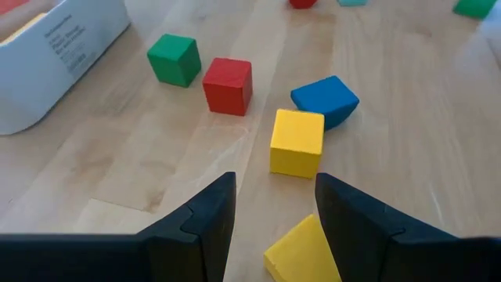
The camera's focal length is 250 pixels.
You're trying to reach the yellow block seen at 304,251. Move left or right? right
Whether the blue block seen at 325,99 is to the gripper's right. yes
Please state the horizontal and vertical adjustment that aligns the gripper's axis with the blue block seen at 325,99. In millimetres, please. right: 40 millimetres; up: 24 millimetres
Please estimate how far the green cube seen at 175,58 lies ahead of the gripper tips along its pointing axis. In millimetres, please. 111 millimetres
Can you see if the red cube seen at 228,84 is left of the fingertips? yes
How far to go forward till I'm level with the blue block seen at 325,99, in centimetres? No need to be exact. 8 centimetres
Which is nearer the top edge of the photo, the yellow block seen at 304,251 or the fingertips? the fingertips
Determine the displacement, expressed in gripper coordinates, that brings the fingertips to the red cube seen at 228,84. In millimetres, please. left: 27 millimetres; up: 33 millimetres; forward: 83 millimetres
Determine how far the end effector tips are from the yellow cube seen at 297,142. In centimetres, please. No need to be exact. 4 centimetres
